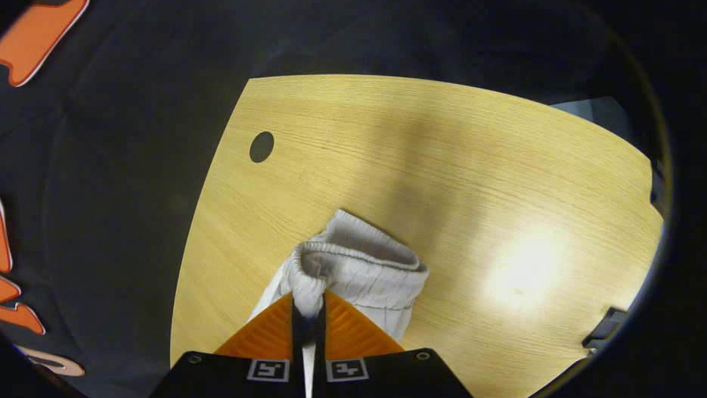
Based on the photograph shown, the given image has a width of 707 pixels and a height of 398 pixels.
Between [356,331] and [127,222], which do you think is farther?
[127,222]

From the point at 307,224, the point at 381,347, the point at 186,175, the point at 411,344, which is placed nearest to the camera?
the point at 381,347

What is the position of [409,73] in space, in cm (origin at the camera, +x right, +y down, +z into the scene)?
(13.2, -29.4, 43.9)

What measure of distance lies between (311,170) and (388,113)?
12.1cm

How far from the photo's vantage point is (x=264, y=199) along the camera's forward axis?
0.32m

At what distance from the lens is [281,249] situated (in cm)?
29.1

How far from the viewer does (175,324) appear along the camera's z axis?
1.312 feet

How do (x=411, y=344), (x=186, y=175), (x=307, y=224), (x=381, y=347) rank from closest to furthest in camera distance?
(x=381, y=347) < (x=411, y=344) < (x=307, y=224) < (x=186, y=175)

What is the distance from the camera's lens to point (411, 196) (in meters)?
0.23

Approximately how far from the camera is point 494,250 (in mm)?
188

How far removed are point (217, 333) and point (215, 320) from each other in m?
0.03

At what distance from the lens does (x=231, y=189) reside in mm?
362

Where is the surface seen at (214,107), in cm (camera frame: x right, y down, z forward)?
(-25.9, -20.0, 37.6)

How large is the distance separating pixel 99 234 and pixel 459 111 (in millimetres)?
571

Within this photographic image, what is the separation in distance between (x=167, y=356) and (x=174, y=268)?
355 millimetres

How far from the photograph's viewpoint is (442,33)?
0.41 metres

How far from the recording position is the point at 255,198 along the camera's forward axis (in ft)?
1.08

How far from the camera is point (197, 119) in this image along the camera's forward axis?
355mm

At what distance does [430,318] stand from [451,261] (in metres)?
0.06

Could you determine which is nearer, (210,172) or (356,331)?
(356,331)

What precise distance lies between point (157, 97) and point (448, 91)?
424 millimetres

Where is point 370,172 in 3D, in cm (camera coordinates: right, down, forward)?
(1.9, -3.1, 25.8)
